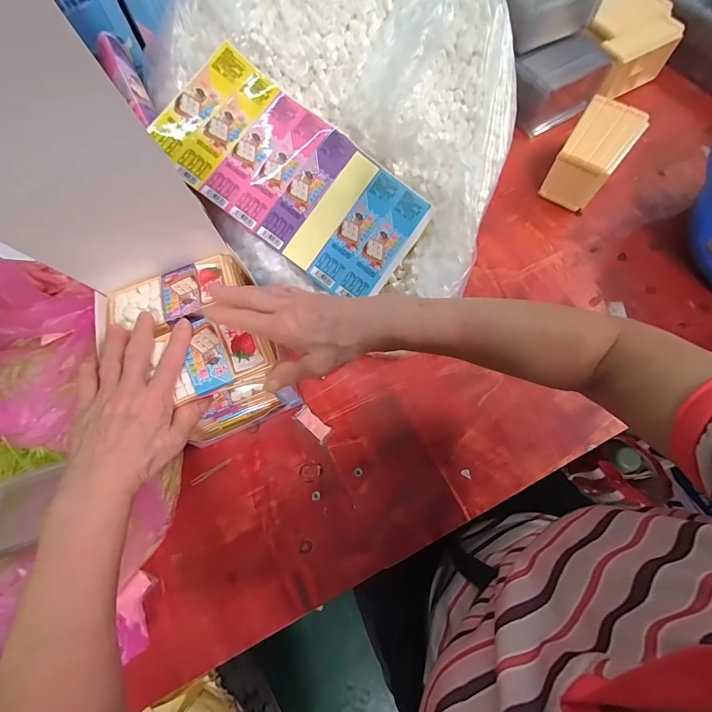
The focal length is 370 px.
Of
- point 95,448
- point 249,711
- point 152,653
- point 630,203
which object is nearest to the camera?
point 95,448

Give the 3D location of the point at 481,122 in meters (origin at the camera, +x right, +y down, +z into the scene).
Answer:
(0.166, -0.309, 0.488)

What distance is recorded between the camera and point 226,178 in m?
0.456

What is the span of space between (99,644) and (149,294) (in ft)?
0.990

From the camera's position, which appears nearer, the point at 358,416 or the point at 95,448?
the point at 95,448

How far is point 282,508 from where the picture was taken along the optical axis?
1.468ft

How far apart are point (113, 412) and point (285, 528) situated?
0.770 ft

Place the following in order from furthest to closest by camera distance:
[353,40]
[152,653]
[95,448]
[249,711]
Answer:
[249,711] > [353,40] > [152,653] > [95,448]

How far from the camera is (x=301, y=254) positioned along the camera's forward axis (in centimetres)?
47.5

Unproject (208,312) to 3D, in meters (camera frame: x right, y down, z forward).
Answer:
(-0.135, -0.039, 0.337)

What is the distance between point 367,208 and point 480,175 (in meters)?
0.155

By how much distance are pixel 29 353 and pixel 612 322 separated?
598mm

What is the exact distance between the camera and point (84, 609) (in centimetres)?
24.5

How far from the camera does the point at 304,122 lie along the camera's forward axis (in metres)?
0.473

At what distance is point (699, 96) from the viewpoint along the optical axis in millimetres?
650

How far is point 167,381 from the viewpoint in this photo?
335 millimetres

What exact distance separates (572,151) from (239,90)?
1.496 feet

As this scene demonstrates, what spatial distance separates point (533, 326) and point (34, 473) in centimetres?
57.9

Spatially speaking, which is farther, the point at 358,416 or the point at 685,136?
the point at 685,136

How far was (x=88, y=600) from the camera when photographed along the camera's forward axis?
0.817 ft

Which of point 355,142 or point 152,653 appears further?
point 355,142

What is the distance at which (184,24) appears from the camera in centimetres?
46.4

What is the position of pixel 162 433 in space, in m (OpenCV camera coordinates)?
(-0.169, 0.068, 0.324)
